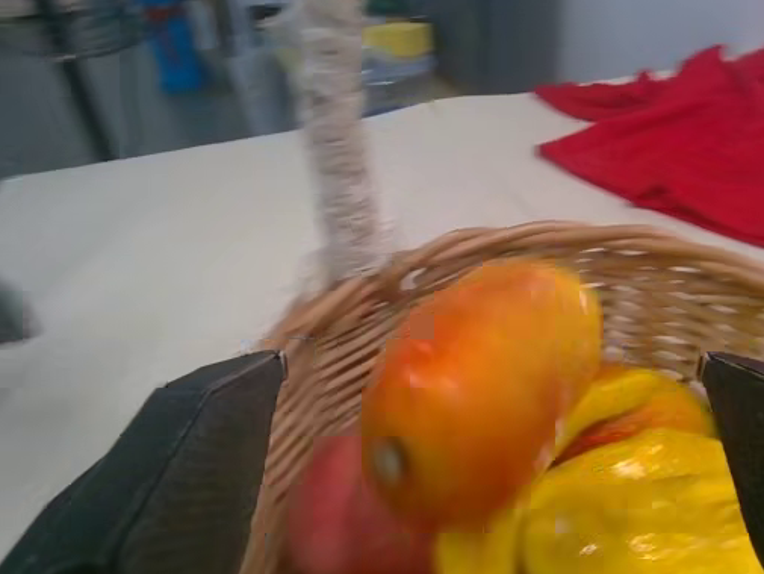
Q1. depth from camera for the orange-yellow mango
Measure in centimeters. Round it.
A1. 11 cm.

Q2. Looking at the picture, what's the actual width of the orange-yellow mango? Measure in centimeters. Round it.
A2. 4 cm.

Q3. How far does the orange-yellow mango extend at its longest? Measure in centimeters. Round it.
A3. 6 cm.

